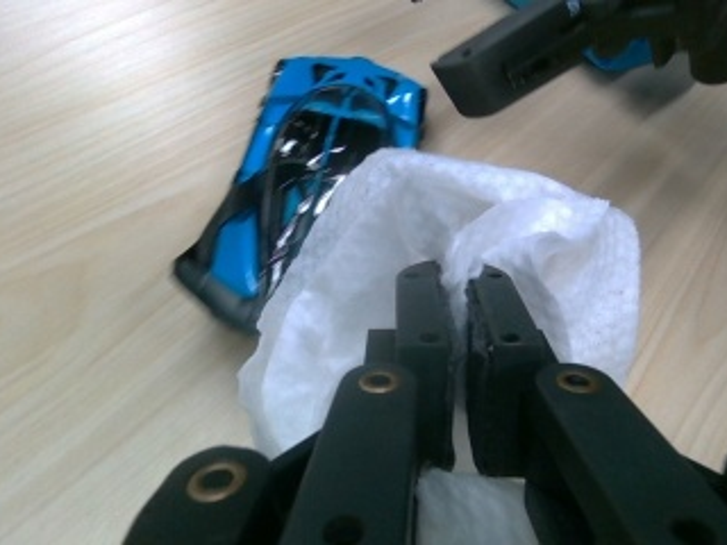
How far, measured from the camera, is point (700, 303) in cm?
19.5

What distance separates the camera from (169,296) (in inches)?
7.07

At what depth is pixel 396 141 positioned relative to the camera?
7.69 inches

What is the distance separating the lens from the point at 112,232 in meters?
0.19

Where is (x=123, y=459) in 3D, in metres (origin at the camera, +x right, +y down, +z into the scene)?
(-0.071, 0.056, 0.152)

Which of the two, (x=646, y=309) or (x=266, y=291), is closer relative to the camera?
(x=266, y=291)

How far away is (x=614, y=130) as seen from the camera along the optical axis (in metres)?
0.24

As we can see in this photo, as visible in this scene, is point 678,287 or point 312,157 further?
point 678,287

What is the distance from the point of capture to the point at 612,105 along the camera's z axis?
0.26 meters

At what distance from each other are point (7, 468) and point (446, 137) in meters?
0.20

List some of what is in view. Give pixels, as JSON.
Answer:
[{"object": "wet wipe", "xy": [512, 239]}]

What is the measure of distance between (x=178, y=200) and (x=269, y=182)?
52 millimetres

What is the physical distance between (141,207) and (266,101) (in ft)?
0.21

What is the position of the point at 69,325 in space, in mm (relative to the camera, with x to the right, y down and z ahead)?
(-98, 18, 172)

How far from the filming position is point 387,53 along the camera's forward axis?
10.25 inches

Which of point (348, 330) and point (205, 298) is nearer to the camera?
point (348, 330)

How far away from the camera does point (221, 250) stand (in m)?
0.15

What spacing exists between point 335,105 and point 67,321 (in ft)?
0.41
